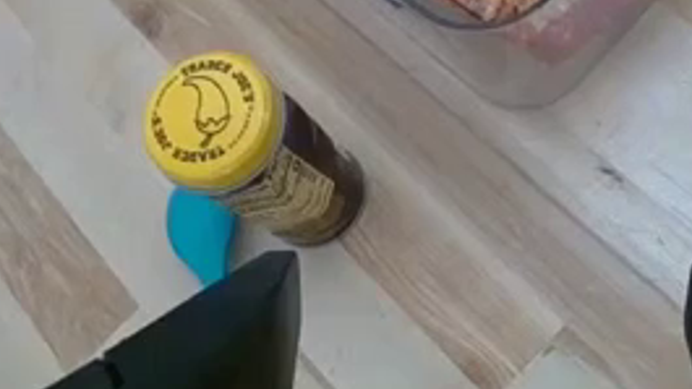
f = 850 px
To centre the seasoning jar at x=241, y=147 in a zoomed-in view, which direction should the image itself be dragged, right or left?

Right.

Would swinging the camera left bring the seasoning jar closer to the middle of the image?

Yes.

